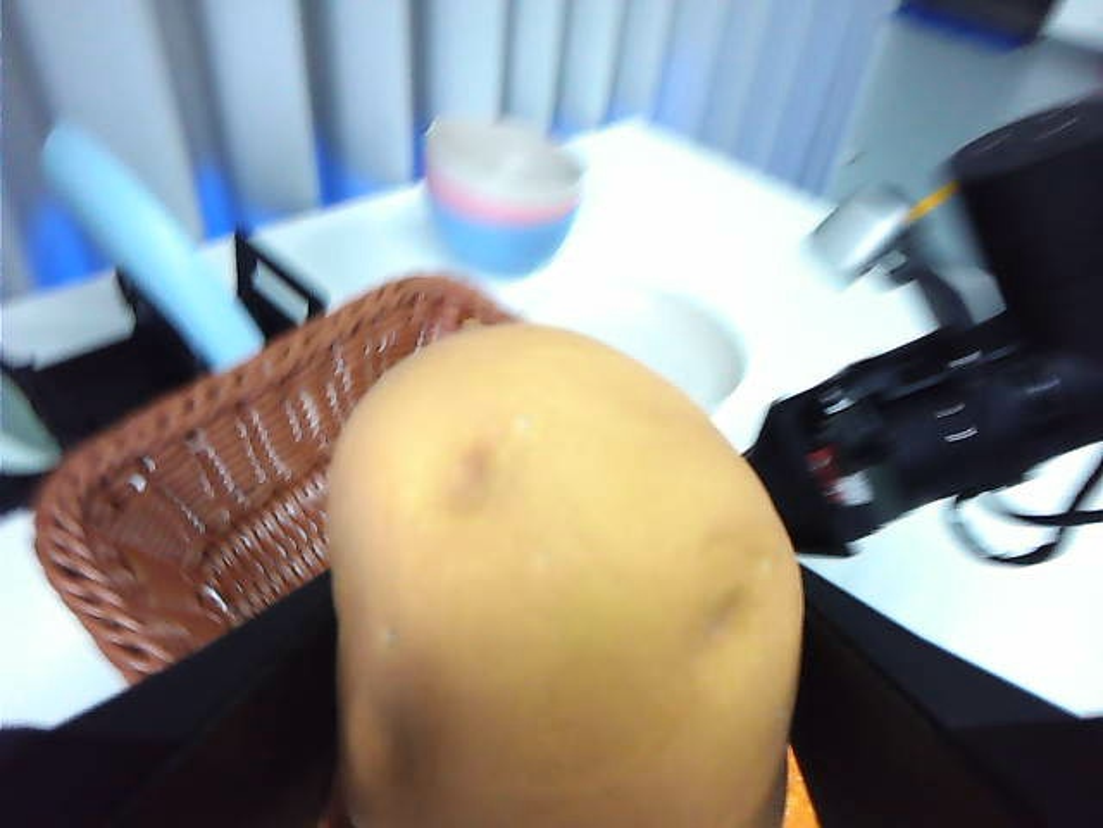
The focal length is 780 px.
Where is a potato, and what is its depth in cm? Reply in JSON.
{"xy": [560, 587], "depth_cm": 7.6}
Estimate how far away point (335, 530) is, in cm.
9.0
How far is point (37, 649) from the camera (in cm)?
41.9
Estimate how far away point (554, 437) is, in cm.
8.3
